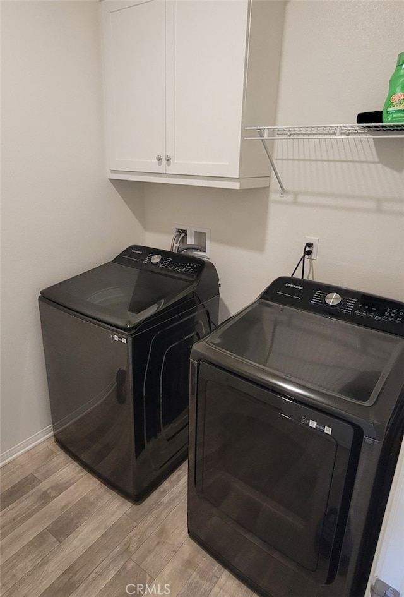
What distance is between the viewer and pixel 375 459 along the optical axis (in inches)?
37.2

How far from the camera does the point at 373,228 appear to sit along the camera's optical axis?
5.03ft

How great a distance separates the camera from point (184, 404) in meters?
1.85

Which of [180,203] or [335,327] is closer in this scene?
[335,327]

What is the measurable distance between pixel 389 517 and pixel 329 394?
0.32m

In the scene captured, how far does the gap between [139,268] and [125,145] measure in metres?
0.61

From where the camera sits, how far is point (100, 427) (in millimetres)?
1704

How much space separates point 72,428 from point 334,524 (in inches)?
50.8

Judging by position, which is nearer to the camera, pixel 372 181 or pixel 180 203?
pixel 372 181

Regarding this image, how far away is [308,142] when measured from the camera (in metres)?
1.62

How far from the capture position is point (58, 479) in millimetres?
1826

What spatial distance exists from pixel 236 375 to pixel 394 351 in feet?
1.74

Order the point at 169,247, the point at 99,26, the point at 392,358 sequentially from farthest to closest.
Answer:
the point at 169,247
the point at 99,26
the point at 392,358

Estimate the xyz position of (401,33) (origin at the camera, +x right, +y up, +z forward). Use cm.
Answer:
(70, 94, 133)

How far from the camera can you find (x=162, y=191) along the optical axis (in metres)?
2.17

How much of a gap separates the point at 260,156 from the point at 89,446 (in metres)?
1.55

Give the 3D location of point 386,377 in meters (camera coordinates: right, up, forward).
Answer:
(0.54, -0.23, 1.10)

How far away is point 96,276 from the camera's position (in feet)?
6.27

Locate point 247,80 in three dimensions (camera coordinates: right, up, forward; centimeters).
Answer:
(17, 83, 143)

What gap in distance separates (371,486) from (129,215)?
1780 mm

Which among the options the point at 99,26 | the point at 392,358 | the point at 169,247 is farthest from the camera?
the point at 169,247

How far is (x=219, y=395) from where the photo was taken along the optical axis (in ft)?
4.02
